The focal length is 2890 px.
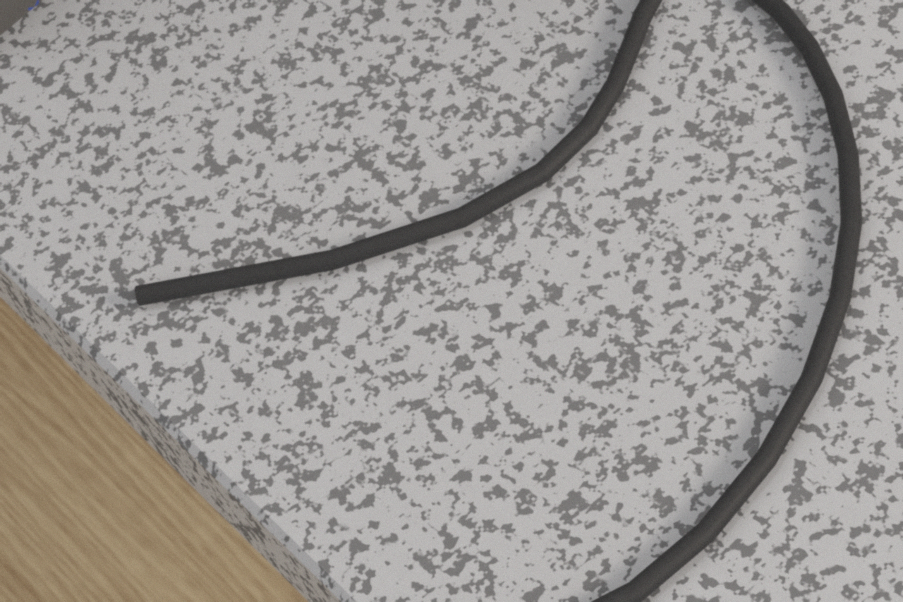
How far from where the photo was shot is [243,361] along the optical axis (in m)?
0.69

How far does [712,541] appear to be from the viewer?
63.3 cm

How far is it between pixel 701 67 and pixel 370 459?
5.36 inches

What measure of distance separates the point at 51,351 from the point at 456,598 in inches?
44.44

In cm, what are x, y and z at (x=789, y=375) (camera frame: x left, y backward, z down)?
(-7.7, -65.9, 1.7)

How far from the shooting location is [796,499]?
0.64 metres

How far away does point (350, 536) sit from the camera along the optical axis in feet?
2.16

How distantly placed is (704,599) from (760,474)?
3.2 centimetres

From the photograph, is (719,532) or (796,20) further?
(796,20)

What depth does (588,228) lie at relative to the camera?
698 mm

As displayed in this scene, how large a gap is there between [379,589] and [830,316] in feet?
0.40

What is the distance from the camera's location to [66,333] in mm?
716

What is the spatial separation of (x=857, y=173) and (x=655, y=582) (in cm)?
12.0

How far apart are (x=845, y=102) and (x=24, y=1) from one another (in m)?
0.23

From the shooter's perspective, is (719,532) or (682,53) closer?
(719,532)

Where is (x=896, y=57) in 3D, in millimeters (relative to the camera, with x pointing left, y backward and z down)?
(-110, -711, -60)

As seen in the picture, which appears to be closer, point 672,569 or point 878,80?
point 672,569

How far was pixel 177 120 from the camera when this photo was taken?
0.75m

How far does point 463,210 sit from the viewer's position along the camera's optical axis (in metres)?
0.70

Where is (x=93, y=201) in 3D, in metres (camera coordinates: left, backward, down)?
(0.092, -0.738, -0.026)

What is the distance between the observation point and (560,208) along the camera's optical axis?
27.71 inches
